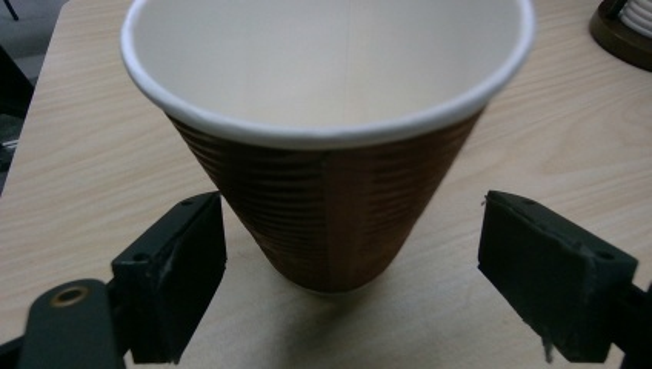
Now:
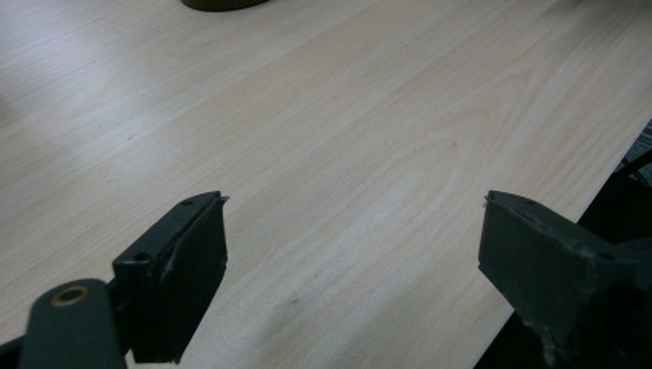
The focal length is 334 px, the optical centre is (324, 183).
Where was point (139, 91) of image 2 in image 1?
[616, 165]
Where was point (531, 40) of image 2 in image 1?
out of view
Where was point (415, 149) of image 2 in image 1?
out of view
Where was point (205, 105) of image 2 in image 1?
out of view
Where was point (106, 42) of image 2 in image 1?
[530, 77]
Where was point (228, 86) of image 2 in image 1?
out of view
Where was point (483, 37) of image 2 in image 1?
out of view
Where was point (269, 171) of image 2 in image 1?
out of view
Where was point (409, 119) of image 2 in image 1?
out of view
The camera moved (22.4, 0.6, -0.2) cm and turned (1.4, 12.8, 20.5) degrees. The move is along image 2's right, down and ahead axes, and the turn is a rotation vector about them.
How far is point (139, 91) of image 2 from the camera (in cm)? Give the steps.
In image 1: (616, 165)
Lens distortion: small
Without the rotation = (616, 165) rotated by (-1.4, -12.8, -20.5) degrees = (486, 100)
Disparity in x = 486 − 139 = 347 px
Pixels from centre = 486 − 324 = 162 px
Depth = (focal length × move right − pixels from centre × move ahead) / disparity = (334 × 22.4 − 162 × (-0.2)) / 347 = (7481.6 − (-32.4)) / 347 = 7514 / 347 = 21.7 cm
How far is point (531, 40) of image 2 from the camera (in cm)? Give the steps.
In image 1: out of view, so can't triangulate
Depth by eye ≈ 21.6 cm
